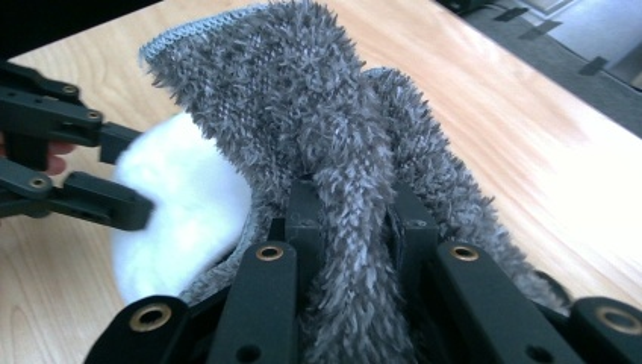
> Tell me how far into the scene the spot at (392, 211) sits, measured from the camera. Round it.
approximately 8 cm
> Measured from the camera, is the spot at (623, 140) farther than the spot at (191, 150)? Reply YES or NO.
YES
> Distance of the spot at (495, 166) relative to the spot at (120, 94)? Round it.
approximately 35 cm
> The spot at (411, 231) and the spot at (120, 94): which one is nearer to the camera?
the spot at (411, 231)
